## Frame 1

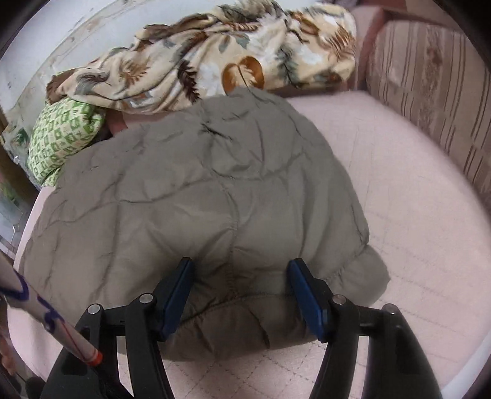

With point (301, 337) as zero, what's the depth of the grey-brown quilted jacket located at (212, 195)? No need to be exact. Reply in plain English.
The distance from the camera to the grey-brown quilted jacket located at (212, 195) exceeds that to point (301, 337) by 0.05m.
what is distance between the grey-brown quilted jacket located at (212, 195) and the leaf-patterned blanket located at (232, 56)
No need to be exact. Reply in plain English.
The grey-brown quilted jacket located at (212, 195) and the leaf-patterned blanket located at (232, 56) sit about 0.46m from each other.
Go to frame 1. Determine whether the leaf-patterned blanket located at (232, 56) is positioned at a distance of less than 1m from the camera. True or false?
true
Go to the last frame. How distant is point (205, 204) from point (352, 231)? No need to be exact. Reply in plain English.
From point (352, 231) to point (205, 204) it is 0.10m.
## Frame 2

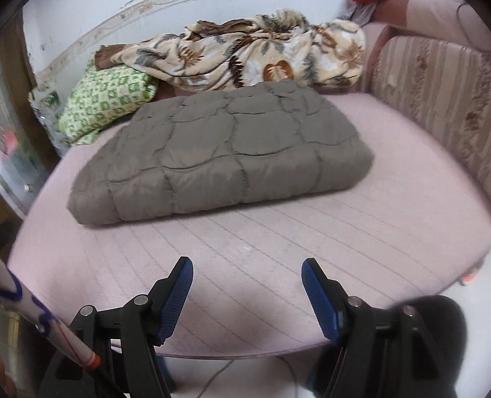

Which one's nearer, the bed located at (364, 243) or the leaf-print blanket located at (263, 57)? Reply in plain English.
From the camera's viewpoint, the closer of the bed located at (364, 243) and the leaf-print blanket located at (263, 57) is the bed.
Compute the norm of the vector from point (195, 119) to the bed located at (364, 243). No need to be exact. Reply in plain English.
The distance of point (195, 119) from the bed located at (364, 243) is about 0.31m.
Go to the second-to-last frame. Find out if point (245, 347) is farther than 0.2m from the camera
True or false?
false
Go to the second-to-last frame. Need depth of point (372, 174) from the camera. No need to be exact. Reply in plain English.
The range from the camera to point (372, 174) is 0.25m.
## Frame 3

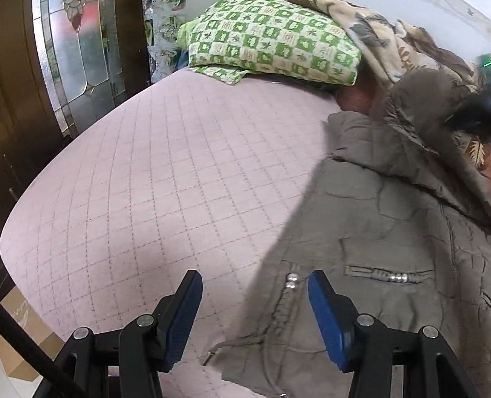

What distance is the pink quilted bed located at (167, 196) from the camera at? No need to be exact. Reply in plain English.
The picture puts the pink quilted bed located at (167, 196) at a depth of 0.32m.
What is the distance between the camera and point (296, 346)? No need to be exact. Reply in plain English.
Looking through the camera, point (296, 346) is about 0.17m away.
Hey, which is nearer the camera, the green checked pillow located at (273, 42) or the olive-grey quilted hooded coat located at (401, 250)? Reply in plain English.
Between the green checked pillow located at (273, 42) and the olive-grey quilted hooded coat located at (401, 250), the lens is nearest to the olive-grey quilted hooded coat.
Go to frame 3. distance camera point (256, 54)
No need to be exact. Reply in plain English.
Point (256, 54) sits 0.54m from the camera.
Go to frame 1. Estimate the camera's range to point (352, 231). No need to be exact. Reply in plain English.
Judging by eye, point (352, 231) is 0.11m from the camera.
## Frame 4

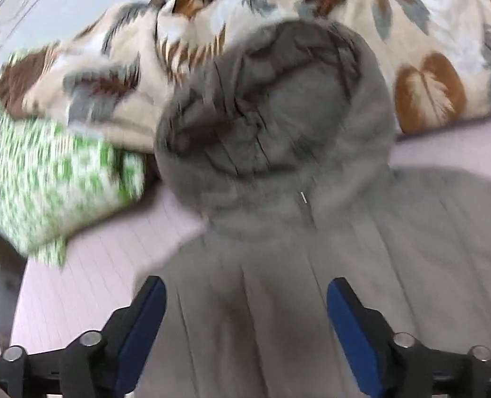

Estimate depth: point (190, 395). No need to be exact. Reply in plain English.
From where the picture was taken, point (190, 395) is about 0.28m away.
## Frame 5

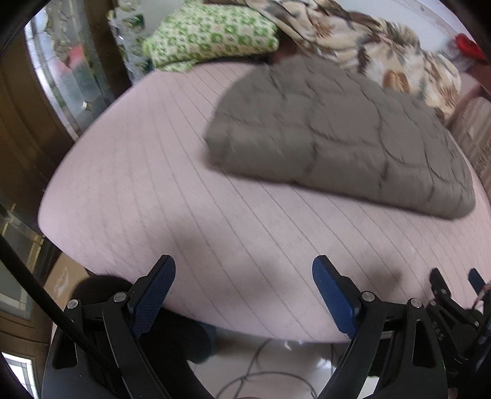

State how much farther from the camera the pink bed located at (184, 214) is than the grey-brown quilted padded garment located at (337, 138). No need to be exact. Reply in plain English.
The depth of the pink bed located at (184, 214) minus the depth of the grey-brown quilted padded garment located at (337, 138) comes out to 0.05m.
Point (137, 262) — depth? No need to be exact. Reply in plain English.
The depth at point (137, 262) is 0.21m.
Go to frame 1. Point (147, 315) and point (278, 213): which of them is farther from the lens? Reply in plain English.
In terms of distance to the camera, between point (147, 315) and point (278, 213) the larger belongs to point (278, 213).
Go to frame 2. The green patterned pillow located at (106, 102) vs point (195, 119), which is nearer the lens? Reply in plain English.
Of the two, the green patterned pillow located at (106, 102) and point (195, 119), the one nearest the camera is point (195, 119).
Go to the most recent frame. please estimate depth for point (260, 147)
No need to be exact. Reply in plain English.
The camera is separated from point (260, 147) by 0.20m.
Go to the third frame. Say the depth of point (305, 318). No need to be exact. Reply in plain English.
The camera is separated from point (305, 318) by 0.18m.
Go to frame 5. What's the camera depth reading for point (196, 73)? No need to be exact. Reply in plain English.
The camera is separated from point (196, 73) by 0.53m.
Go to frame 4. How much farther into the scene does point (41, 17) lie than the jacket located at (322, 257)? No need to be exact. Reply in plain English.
The camera's distance to point (41, 17) is greater than its distance to the jacket located at (322, 257) by 0.15m.
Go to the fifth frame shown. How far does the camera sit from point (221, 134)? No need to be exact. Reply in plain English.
The range from the camera to point (221, 134) is 0.21m.
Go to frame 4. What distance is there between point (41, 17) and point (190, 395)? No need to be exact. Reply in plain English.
In the real scene, point (41, 17) and point (190, 395) are separated by 0.83m, point to point.
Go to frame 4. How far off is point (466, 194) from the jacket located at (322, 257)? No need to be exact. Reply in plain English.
Taking depth into account, the jacket located at (322, 257) and point (466, 194) are 0.20m apart.
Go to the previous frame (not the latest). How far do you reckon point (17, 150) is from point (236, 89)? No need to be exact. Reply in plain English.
The direct distance between point (17, 150) and point (236, 89) works out to 0.48m.
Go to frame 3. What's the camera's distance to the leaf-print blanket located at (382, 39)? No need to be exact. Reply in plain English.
The distance from the camera to the leaf-print blanket located at (382, 39) is 0.46m.
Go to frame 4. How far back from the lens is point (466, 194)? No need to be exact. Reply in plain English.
The range from the camera to point (466, 194) is 0.27m.
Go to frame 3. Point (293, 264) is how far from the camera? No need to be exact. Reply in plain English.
The depth at point (293, 264) is 0.23m.
